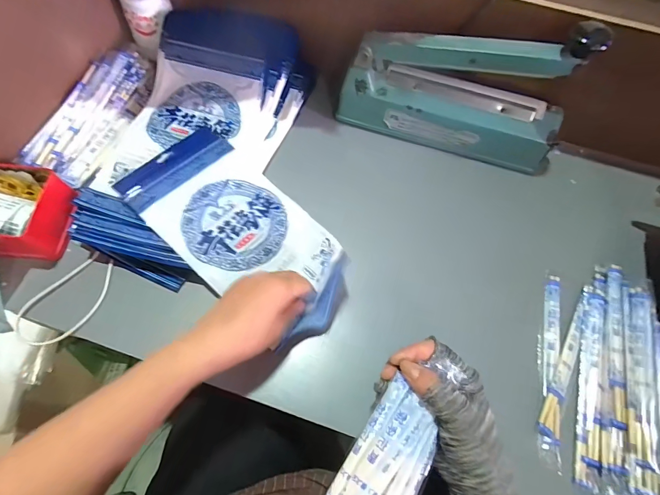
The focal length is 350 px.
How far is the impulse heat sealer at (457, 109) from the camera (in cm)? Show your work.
Edge pixels: (354, 59), (564, 115)
Actual size ≈ 28.9 cm
Size in pixels = √((564 − 354)² + (115 − 59)²) = 217 px
Distance = focal length × actual size ÷ size in pixels = 350 × 28.9 ÷ 217 = 46.6 cm
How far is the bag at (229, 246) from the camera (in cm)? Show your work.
Edge pixels: (144, 163), (330, 329)
Actual size ≈ 30.9 cm
Size in pixels = √((330 − 144)² + (329 − 163)²) = 249 px
Distance = focal length × actual size ÷ size in pixels = 350 × 30.9 ÷ 249 = 43.4 cm
